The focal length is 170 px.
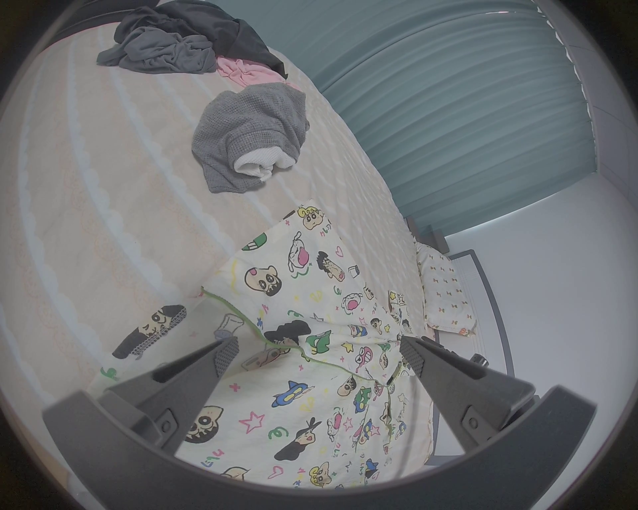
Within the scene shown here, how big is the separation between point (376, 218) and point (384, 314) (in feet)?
1.273

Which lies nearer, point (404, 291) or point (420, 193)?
point (404, 291)

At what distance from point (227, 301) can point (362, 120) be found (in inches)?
57.55

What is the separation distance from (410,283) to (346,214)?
20.76 inches

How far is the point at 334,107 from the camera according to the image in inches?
41.14

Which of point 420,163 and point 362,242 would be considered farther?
point 420,163

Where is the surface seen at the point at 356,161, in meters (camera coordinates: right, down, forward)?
(0.180, -0.439, 0.739)

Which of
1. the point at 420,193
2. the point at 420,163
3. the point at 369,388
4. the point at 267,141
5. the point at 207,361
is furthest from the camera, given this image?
the point at 420,193

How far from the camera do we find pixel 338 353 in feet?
0.720

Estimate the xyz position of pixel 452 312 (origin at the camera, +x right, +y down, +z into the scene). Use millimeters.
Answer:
(780, 337, 812)

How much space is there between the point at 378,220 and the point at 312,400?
62.4 cm

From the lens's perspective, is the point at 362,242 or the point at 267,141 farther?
the point at 362,242

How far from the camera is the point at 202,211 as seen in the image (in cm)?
16.4

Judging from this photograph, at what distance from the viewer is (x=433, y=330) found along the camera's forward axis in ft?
2.956

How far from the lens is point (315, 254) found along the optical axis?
26.2 centimetres

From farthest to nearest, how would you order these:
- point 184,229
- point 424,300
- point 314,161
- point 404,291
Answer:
point 424,300
point 404,291
point 314,161
point 184,229

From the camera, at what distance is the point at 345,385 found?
0.738 ft

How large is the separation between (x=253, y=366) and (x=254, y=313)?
0.056 m

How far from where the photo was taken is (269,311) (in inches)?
6.84

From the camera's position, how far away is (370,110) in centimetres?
100.2

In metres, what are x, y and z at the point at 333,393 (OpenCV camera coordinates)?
(0.022, 0.195, 0.202)

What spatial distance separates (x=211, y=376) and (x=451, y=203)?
185.2 cm

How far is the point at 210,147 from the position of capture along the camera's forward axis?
6.55 inches
